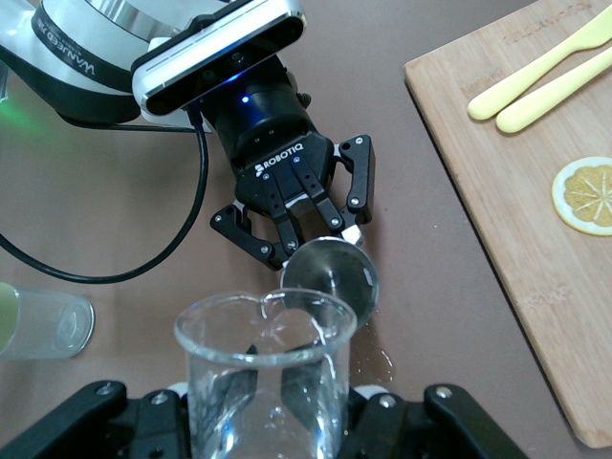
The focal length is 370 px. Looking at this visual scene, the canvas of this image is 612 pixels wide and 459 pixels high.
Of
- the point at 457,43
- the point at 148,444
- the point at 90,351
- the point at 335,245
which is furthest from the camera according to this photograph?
the point at 90,351

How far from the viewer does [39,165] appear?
1.769ft

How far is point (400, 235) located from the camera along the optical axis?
1.055 ft

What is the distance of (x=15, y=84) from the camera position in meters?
0.629

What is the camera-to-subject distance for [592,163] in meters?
0.265

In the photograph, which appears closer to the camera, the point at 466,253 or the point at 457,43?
the point at 466,253

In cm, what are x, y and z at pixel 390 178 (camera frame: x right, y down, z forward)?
(7.5, -4.8, 34.0)

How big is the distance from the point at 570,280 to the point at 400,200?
0.459 feet

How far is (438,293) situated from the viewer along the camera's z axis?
0.297m

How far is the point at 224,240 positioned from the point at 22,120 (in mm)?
463

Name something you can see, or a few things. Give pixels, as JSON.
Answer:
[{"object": "beaker", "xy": [263, 373]}]

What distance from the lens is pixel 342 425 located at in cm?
10.0

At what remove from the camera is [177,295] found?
0.388 m

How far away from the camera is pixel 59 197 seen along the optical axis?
50.2 cm

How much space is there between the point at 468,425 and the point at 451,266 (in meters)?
0.223

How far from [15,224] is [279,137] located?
47.7cm

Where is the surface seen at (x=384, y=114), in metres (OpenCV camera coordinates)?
(0.075, -0.114, 0.361)

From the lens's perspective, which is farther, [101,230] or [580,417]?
[101,230]
